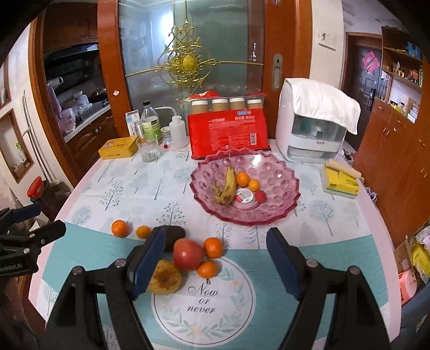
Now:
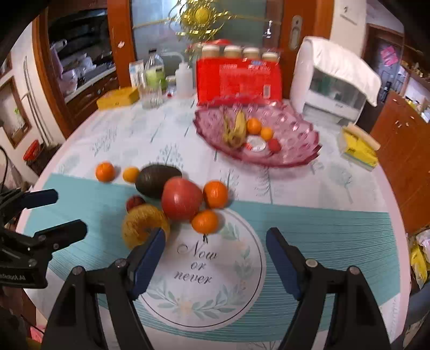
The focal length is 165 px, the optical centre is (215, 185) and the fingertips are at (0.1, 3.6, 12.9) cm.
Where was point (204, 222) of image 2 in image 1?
[206, 270]
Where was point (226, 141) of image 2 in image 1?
[218, 202]
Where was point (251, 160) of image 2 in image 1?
[240, 214]
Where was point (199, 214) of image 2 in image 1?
[201, 264]
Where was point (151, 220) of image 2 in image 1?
[167, 272]
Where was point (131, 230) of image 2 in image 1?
[153, 280]
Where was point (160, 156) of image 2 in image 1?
[165, 213]
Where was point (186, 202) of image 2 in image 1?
[192, 257]
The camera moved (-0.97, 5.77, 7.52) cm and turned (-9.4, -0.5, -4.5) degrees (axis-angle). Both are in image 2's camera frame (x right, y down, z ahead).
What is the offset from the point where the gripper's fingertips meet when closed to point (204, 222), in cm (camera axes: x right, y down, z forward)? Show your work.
In image 1: (206, 270)
Lens distortion: too large to triangulate
Depth ≈ 21.9 cm
Right of the camera ≈ -1.5 cm
Down from the camera ≈ 5.1 cm
Offset = (right, down, depth) - fingertips = (-1.5, 5.1, 21.9) - (0.1, 3.6, 12.9) = (-1.6, 1.5, 9.0) cm
Between the fingers? no
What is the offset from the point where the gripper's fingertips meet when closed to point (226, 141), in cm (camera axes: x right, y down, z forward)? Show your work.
In image 1: (218, 202)
Lens distortion: small
Corrected for the turn = (218, 202) rotated by (9.4, 0.5, 4.5) degrees = (219, 175)
Parallax in y = 175 - 141 = 34 px
Pixels from centre = 175 - 185 = -10 px
Depth = (focal length × move down - pixels from centre × move ahead) / parallax = (165 × 5.77 - (-10) × 7.52) / 34 = (952.05 - (-75.2)) / 34 = 1027.25 / 34 = 30.2 cm
Right of the camera ≈ 2.0 cm
Down from the camera ≈ -8.3 cm
Offset = (right, down, depth) - fingertips = (2.0, -8.3, 30.2) - (0.1, 3.6, 12.9) = (1.9, -11.9, 17.3) cm
Between the fingers? no
